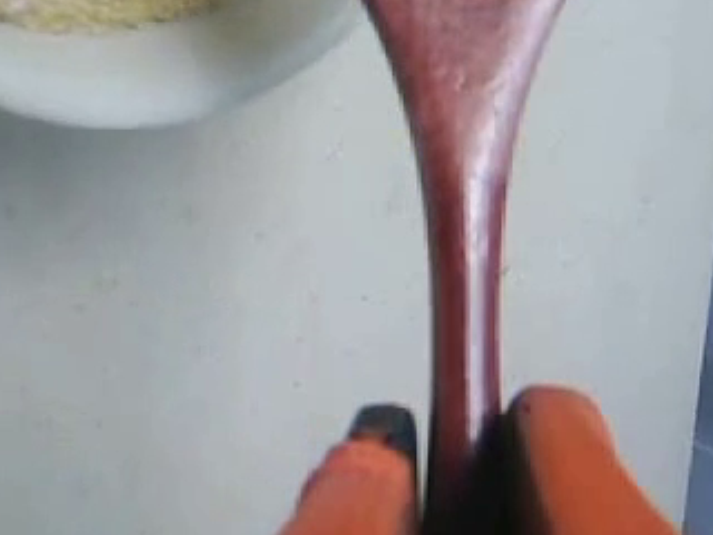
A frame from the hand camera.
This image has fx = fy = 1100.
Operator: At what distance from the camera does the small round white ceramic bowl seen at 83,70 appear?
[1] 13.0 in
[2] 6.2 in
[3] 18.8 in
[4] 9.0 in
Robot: 2
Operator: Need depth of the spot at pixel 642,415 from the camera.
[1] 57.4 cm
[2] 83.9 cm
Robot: 1
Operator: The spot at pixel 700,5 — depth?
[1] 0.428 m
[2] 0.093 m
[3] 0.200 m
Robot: 1
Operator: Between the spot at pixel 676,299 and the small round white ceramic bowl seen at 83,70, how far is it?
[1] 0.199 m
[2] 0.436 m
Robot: 2
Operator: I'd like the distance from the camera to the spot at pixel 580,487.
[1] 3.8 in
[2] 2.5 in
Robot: 1
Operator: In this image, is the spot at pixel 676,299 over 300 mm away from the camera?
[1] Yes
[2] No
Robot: 1
